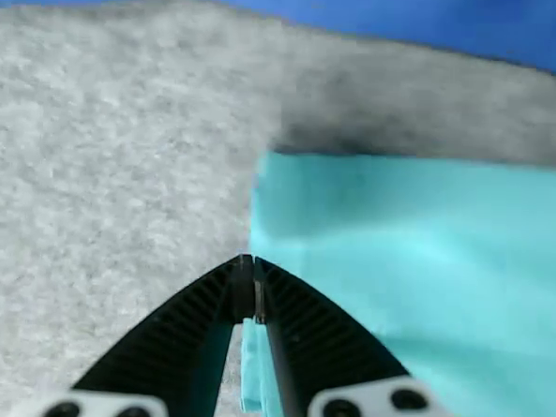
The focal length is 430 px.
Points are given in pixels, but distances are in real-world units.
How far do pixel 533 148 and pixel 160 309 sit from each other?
0.402 feet

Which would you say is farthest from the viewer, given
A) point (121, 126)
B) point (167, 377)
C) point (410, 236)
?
point (410, 236)

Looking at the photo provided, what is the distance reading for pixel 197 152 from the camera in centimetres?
13.3

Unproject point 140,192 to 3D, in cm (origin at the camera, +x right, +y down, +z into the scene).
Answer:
(-4.6, -0.5, 14.2)

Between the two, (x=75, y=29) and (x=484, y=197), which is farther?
(x=484, y=197)

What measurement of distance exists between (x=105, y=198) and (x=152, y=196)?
1.6cm

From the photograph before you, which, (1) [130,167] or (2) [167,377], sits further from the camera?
(1) [130,167]

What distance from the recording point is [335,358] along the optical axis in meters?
0.089

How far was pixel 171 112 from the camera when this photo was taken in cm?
12.5

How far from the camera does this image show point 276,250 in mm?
154

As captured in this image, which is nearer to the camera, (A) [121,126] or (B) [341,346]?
(B) [341,346]

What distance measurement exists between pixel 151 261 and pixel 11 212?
0.050m

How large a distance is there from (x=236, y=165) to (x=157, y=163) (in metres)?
0.025

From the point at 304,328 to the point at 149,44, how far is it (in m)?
0.083

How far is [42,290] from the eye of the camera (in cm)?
16.9

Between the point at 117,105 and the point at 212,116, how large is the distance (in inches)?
1.08

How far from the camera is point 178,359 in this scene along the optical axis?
0.089 m

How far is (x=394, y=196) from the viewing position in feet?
0.468

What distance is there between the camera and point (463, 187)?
0.462 feet

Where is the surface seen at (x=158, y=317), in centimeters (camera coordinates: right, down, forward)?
(-2.8, 2.6, 10.2)

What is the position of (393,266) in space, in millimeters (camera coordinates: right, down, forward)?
(43, 22, 161)

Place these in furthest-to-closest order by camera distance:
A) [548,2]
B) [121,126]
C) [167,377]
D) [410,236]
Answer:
[410,236], [121,126], [548,2], [167,377]

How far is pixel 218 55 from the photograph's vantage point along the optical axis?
0.115 metres
